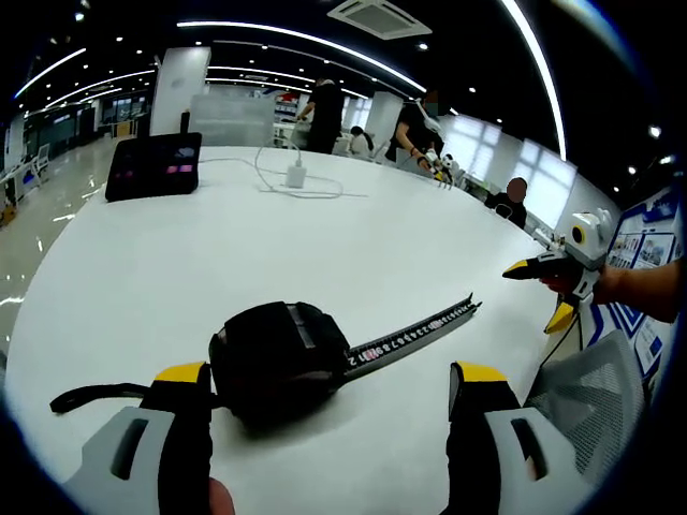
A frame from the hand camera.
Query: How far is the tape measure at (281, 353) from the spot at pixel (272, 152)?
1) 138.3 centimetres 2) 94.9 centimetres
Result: 2
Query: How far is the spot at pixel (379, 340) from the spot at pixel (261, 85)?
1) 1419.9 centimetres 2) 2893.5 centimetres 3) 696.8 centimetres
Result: 3
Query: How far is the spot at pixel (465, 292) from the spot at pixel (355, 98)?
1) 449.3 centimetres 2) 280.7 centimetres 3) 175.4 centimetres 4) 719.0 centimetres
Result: 4
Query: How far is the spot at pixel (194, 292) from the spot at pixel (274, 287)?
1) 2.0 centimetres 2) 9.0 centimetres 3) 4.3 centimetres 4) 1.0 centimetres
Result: 2
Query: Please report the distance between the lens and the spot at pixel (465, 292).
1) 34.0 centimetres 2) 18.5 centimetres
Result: 1
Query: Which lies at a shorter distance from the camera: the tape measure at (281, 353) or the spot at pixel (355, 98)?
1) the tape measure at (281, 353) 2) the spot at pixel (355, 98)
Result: 1
